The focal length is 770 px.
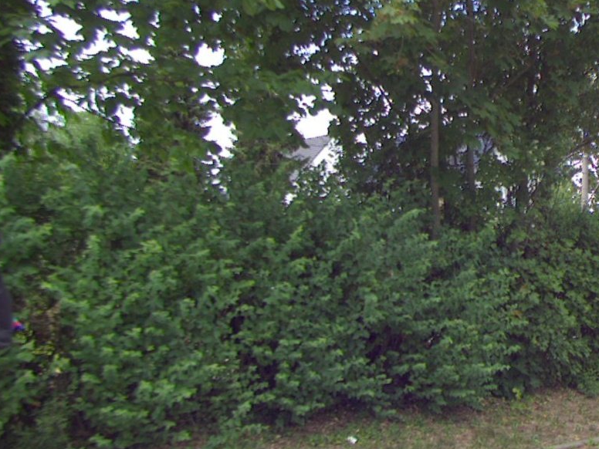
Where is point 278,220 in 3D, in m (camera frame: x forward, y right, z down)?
(5.91, -0.15, -0.02)

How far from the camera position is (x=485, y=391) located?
287 inches

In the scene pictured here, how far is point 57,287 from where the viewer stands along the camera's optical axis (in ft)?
16.7

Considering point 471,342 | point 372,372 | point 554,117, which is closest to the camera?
point 372,372

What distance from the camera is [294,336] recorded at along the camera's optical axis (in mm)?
5898

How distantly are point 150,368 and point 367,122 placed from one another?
334 cm

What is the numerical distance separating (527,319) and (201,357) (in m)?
3.19

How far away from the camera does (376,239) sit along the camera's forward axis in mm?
6353

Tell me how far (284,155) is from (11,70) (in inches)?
116

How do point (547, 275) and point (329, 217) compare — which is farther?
point (547, 275)

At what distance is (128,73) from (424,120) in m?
2.79

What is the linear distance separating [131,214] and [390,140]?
3.01 meters

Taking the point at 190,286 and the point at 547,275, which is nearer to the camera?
the point at 190,286

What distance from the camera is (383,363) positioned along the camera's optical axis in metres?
6.75

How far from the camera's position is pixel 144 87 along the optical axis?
6.31 meters

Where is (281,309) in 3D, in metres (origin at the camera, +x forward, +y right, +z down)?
(5.74, -0.12, 0.61)

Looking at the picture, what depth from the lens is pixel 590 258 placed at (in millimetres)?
7815

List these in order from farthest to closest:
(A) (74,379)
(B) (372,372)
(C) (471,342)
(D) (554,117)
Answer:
1. (D) (554,117)
2. (C) (471,342)
3. (B) (372,372)
4. (A) (74,379)

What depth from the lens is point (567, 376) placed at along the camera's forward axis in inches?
310

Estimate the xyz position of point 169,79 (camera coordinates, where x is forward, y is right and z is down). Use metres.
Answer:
(6.62, -1.02, -1.12)

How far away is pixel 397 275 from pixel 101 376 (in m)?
2.28

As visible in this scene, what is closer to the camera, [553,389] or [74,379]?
[74,379]

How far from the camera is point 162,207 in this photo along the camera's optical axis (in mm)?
5297
